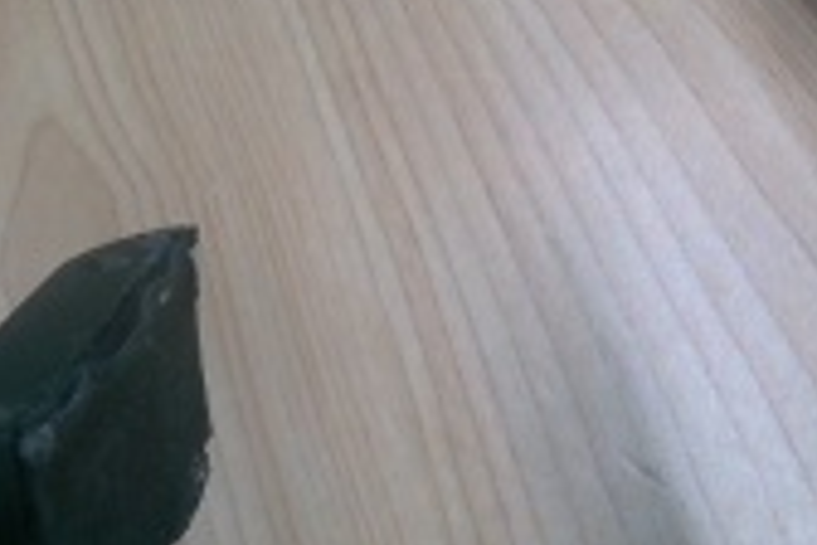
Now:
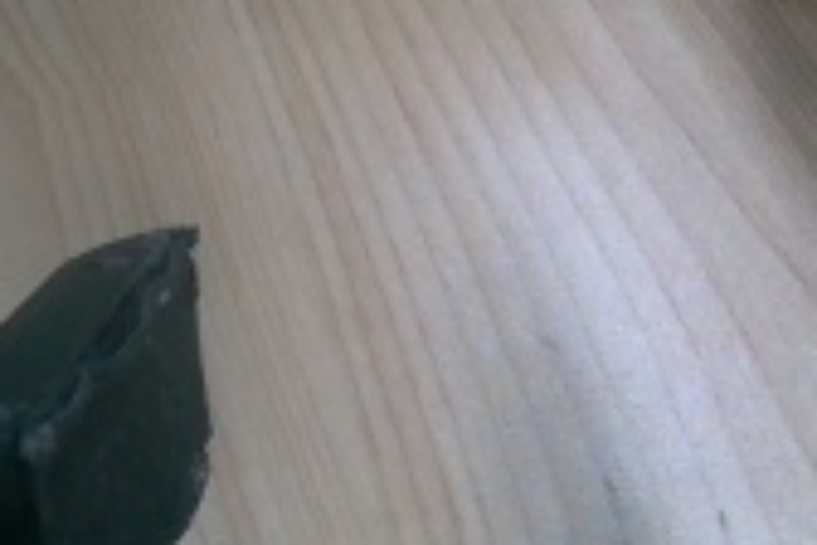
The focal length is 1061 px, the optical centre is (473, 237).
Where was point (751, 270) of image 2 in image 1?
out of view
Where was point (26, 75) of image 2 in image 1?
[108, 167]
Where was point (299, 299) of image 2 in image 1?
[384, 416]
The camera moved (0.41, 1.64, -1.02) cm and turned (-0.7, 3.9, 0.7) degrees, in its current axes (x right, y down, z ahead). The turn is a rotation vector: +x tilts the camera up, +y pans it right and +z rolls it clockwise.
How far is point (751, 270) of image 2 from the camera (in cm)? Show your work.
In image 1: out of view, so can't triangulate
Depth ≈ 18.0 cm
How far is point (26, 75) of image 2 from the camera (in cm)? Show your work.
In image 1: (108, 167)
Lens distortion: small
Without the rotation = (108, 167) rotated by (0.7, -3.9, -0.7) degrees = (24, 157)
Shift in y = 157 − 75 = 82 px
Pixels from centre = 157 − 237 = -80 px
Depth = (focal length × move down − pixels from centre × move ahead) / shift = (1061 × 1.64 − (-80) × (-1.02)) / 82 = (1740.04 − 81.6) / 82 = 1658.44 / 82 = 20.2 cm
